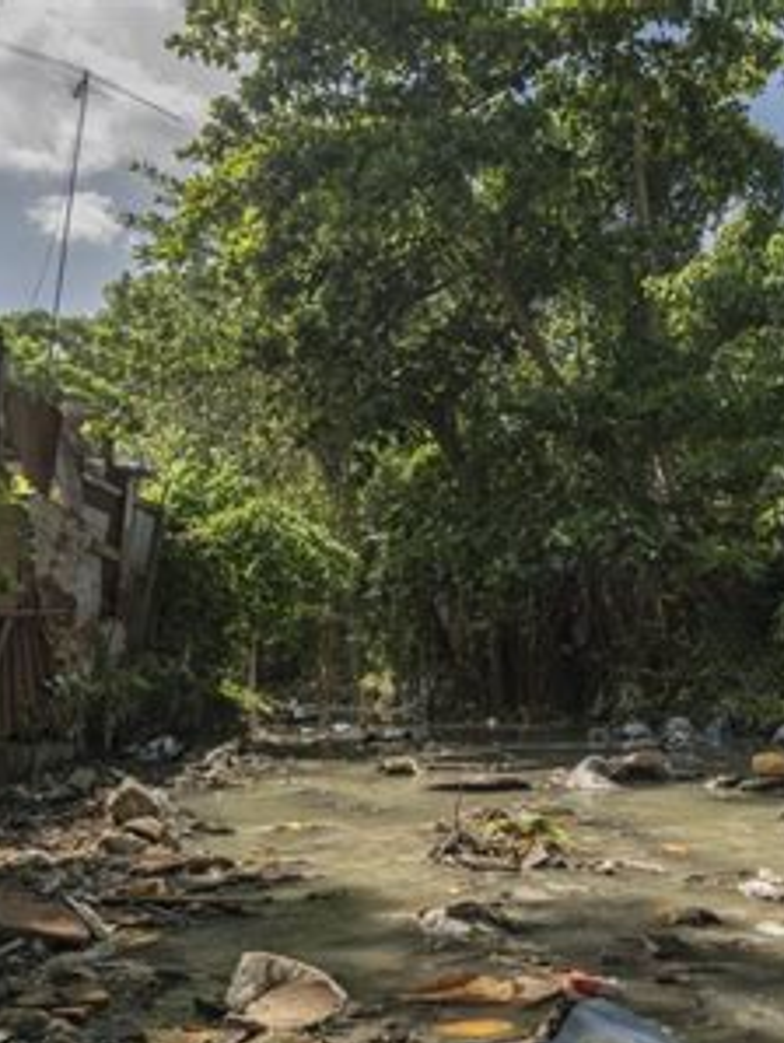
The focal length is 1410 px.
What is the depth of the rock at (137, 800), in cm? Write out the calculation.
Edge pixels: (102, 803), (171, 803)
Physical size ≈ 35.4 cm
Size in pixels = 171 - 102 = 69 px
Depth = focal length · physical size / size in pixels = 1410 · 35.4 / 69 = 723.4 cm
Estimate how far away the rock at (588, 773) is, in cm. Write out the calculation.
Edge pixels: (563, 785), (618, 784)
Physical size ≈ 36.5 cm
Size in pixels = √((618 - 563)² + (785 - 784)²) = 55 px
Depth = focal length · physical size / size in pixels = 1410 · 36.5 / 55 = 935.7 cm
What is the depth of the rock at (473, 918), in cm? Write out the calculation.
Edge pixels: (416, 927), (508, 918)
Physical size ≈ 29.5 cm
Size in pixels = √((508 - 416)² + (927 - 918)²) = 92 px
Depth = focal length · physical size / size in pixels = 1410 · 29.5 / 92 = 452.1 cm
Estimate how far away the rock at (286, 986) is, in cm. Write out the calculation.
Edge pixels: (231, 971), (346, 1009)
Physical size ≈ 29.8 cm
Size in pixels = √((346 - 231)² + (1009 - 971)²) = 121 px
Depth = focal length · physical size / size in pixels = 1410 · 29.8 / 121 = 347.3 cm
